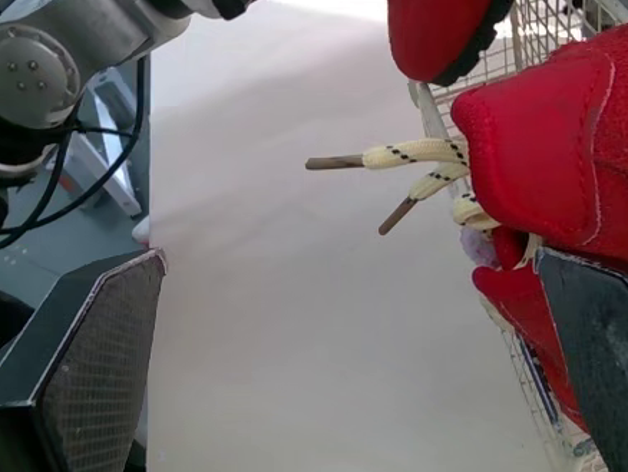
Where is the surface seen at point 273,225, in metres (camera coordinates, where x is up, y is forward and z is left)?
(0.007, 0.374, 0.028)

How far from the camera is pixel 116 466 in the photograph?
0.07 m

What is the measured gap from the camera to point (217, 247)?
1.243 ft

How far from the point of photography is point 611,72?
0.09m

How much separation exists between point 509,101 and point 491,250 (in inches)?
1.58

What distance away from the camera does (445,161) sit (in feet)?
0.41

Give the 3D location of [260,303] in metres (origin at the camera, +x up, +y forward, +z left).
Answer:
(-0.040, 0.337, 0.033)

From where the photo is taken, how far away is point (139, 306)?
9.2cm

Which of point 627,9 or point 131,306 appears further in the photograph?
point 627,9

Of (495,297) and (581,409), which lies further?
(495,297)

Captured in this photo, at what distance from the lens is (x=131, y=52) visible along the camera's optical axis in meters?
0.29

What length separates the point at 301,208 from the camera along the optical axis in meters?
0.38

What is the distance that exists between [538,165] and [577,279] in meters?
0.02

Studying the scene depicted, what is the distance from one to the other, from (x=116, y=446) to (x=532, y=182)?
77 mm

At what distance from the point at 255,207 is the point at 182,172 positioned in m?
0.09

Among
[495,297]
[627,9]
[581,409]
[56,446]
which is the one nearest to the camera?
[56,446]

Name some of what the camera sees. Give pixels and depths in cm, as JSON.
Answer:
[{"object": "standing red shoe", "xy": [617, 172], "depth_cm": 8.7}]

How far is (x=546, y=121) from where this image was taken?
93 millimetres
